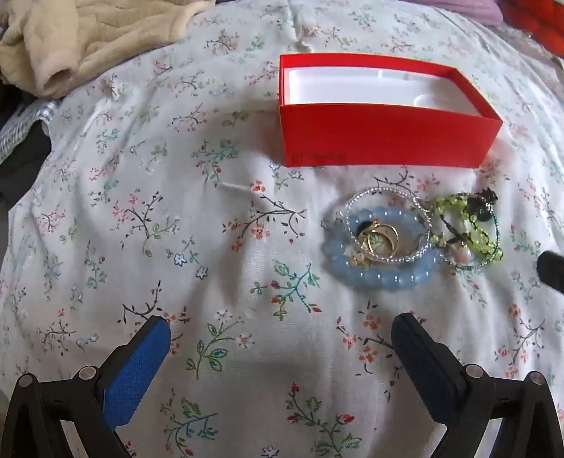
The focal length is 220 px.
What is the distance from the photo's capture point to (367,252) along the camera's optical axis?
0.15 meters

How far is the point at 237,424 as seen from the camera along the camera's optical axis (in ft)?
0.37

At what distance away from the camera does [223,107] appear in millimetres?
235

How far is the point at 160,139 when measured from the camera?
22.8 centimetres

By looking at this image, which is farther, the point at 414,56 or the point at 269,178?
the point at 414,56

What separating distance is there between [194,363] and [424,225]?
17.0cm

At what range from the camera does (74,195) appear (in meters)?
0.22

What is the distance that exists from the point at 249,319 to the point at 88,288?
142mm

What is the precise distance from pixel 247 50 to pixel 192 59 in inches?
3.48

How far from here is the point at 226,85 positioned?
0.26 metres

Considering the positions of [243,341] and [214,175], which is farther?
[214,175]

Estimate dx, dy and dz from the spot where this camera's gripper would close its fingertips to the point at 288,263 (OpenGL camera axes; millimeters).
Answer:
(4, 18, -24)

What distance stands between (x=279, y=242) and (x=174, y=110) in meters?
0.21

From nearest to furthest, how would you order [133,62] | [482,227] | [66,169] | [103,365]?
[103,365]
[482,227]
[66,169]
[133,62]

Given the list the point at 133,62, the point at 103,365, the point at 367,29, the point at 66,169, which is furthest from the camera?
the point at 133,62

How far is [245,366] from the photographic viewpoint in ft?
0.42

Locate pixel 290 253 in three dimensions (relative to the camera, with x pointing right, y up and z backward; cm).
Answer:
(0.5, -1.1, -15.7)

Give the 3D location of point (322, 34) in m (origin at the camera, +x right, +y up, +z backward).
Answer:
(0.057, 0.292, -0.284)

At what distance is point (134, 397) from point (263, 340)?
0.08 metres

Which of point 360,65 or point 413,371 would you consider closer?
point 413,371

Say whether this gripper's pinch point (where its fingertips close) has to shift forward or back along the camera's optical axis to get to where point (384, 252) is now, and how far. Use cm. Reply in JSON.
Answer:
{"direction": "forward", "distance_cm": 2.1}

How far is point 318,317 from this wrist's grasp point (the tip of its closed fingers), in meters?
0.02

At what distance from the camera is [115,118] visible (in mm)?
279

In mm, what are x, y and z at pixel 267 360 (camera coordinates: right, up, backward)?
(-8, -67, -128)

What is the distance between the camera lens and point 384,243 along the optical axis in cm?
15.5

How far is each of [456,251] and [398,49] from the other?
0.31 metres

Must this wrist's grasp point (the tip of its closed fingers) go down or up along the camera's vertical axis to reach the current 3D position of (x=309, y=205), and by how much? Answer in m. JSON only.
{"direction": "up", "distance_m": 0.055}
